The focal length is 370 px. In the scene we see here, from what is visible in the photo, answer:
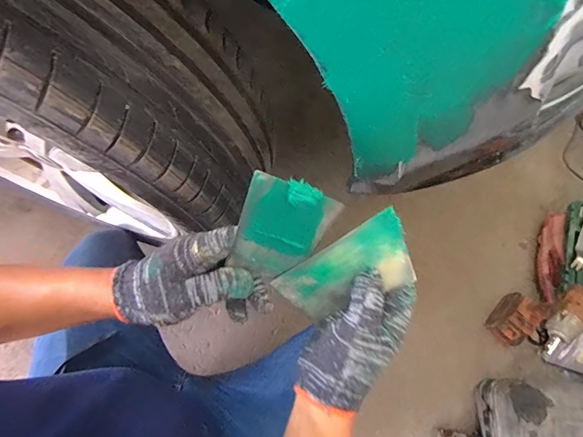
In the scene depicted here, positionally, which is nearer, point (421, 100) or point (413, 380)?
point (421, 100)

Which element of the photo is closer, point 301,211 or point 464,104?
point 301,211

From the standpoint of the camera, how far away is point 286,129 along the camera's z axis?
3.224 feet

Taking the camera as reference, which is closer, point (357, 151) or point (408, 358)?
point (357, 151)

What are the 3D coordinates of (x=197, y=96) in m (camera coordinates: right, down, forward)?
(-0.097, -0.125, 0.381)

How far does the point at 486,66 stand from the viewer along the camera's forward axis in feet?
0.925

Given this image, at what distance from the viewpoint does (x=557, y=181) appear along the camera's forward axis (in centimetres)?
110.0

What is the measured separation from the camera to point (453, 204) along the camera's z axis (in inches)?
44.23

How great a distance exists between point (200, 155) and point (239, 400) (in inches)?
15.02

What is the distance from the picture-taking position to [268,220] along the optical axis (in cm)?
28.3

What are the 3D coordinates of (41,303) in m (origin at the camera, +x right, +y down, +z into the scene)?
(-0.219, 0.075, 0.325)

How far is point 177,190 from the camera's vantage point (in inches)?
15.51

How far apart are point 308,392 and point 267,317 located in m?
0.600

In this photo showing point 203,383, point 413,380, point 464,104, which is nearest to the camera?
point 464,104

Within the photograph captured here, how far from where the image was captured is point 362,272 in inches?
12.96

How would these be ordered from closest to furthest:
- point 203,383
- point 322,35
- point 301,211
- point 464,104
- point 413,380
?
point 322,35 → point 301,211 → point 464,104 → point 203,383 → point 413,380

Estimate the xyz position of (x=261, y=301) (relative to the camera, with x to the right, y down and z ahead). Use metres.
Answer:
(-0.028, 0.076, 0.339)

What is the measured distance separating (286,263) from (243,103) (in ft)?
0.693

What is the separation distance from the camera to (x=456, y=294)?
962 millimetres

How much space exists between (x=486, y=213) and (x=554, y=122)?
0.655 m

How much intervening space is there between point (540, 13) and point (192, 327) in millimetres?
848

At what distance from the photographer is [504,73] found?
294 mm

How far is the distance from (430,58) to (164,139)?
247mm
